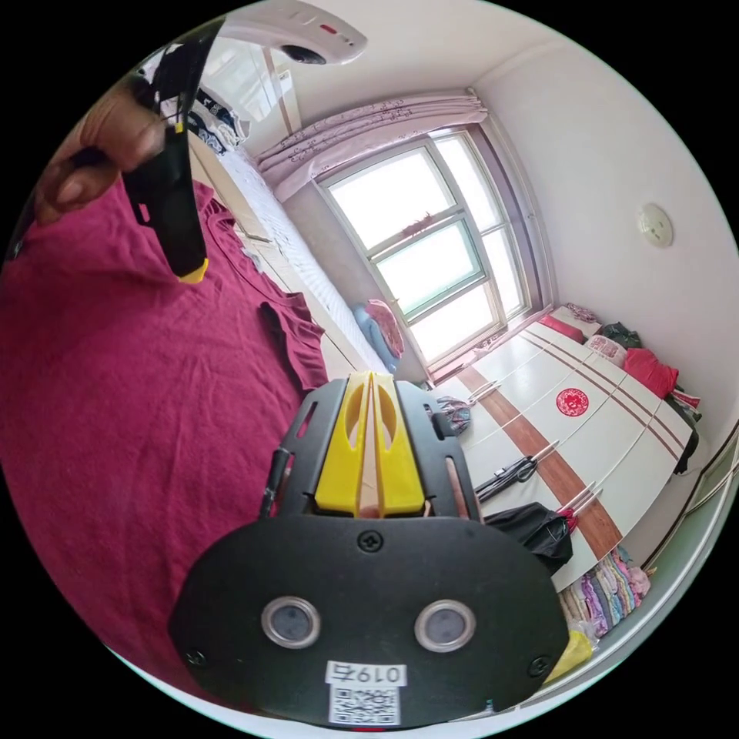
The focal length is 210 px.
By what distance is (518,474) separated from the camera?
88.83 inches

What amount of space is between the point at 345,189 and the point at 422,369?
4.355 m

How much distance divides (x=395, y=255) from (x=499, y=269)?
2.785m

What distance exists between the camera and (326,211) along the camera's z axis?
3.155m

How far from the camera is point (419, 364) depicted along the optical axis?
16.457 feet

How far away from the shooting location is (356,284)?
3.873 meters

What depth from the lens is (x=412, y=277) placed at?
14.541 feet

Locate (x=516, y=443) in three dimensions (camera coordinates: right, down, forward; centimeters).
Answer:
(224.0, 101.7, 274.5)

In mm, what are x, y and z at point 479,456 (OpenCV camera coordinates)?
(1745, 1249, 3006)

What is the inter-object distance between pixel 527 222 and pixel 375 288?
13.822 ft

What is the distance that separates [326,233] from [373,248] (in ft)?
3.512

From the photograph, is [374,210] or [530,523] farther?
[374,210]

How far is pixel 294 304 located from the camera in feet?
2.134

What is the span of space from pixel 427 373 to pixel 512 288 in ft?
11.017

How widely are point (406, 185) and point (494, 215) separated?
2.296m

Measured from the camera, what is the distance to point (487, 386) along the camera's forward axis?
12.796ft

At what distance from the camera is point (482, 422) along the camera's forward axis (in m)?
3.414

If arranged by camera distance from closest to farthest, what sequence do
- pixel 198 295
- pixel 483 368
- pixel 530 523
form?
pixel 198 295 → pixel 530 523 → pixel 483 368

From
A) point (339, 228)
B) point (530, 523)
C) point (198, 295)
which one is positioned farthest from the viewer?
point (339, 228)

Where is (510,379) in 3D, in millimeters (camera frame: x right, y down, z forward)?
(2744, 49, 3655)

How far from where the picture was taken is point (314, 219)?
317.1 cm

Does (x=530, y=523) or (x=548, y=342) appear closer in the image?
(x=530, y=523)

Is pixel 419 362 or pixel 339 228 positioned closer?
pixel 339 228
